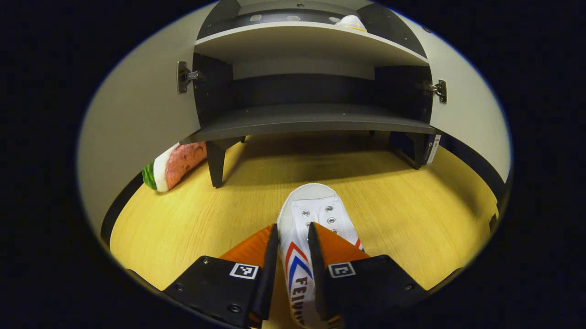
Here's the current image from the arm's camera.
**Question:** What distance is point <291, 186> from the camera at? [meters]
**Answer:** 0.252 meters

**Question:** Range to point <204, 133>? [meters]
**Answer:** 0.173 meters

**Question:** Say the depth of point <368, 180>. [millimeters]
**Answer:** 250 millimeters

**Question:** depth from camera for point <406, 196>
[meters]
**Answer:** 0.200 meters

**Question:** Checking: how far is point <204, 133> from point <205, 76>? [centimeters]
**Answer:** 13.8 centimeters

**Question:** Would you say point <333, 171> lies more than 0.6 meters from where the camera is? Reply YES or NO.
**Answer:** NO

